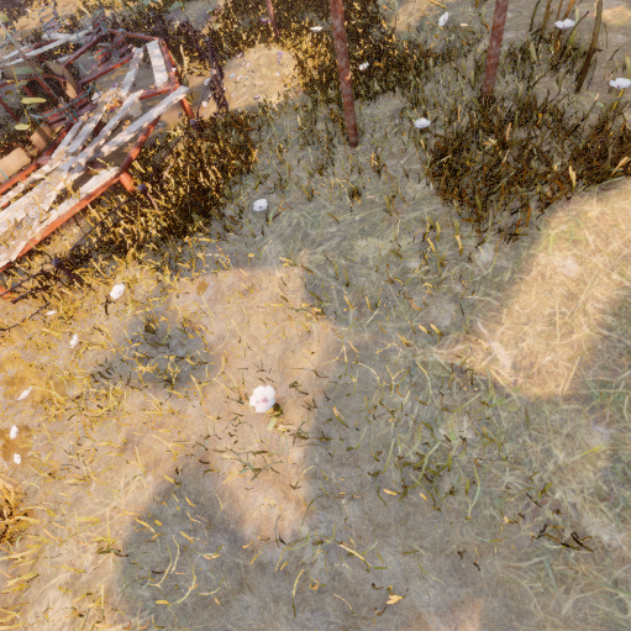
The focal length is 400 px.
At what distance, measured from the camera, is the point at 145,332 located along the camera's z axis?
19.6 ft

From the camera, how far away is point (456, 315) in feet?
15.6

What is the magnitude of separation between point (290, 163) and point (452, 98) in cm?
288

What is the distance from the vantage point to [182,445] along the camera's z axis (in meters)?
4.79

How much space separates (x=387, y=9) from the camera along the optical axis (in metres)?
9.87

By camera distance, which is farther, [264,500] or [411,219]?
[411,219]

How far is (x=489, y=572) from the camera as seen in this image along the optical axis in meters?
3.51

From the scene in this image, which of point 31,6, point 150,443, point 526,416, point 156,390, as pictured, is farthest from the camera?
point 31,6

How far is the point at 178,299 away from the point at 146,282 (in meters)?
0.85

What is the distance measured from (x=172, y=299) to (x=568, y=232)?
5.50 m

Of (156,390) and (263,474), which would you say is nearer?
(263,474)

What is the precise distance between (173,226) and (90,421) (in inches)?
136

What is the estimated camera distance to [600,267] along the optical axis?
462 cm

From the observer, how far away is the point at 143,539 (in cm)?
431

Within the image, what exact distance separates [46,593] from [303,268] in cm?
475

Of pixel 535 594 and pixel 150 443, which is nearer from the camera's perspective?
pixel 535 594

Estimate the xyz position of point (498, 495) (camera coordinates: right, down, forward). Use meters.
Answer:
(1.73, 1.72, 3.78)

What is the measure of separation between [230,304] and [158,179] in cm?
394

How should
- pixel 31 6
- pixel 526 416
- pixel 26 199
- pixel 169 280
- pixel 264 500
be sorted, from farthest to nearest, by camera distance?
pixel 31 6, pixel 26 199, pixel 169 280, pixel 264 500, pixel 526 416

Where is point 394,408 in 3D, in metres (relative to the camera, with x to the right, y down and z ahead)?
(0.89, 1.05, 4.48)

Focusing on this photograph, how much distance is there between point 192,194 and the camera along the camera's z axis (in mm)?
7332

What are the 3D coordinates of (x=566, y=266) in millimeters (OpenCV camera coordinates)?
(2905, -567, 4723)

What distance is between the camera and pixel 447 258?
514 cm
